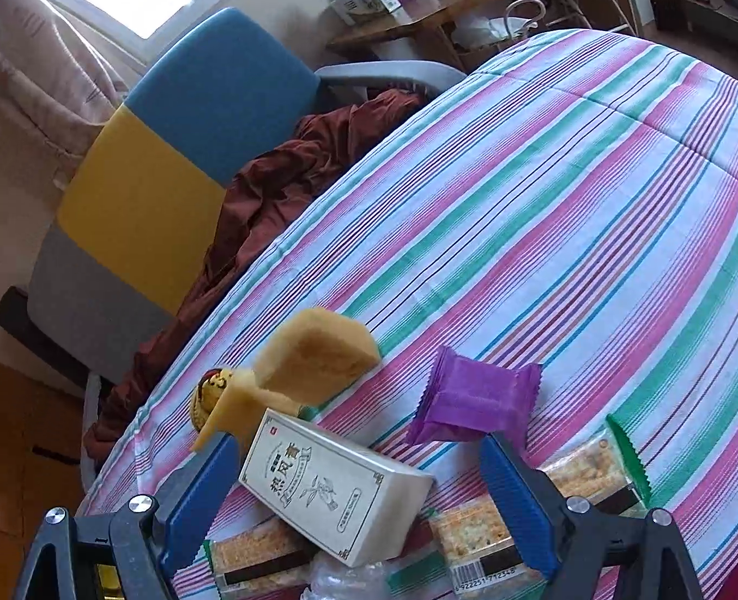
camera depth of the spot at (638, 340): 136 mm
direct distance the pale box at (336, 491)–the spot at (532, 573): 101 mm
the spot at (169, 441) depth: 314 mm
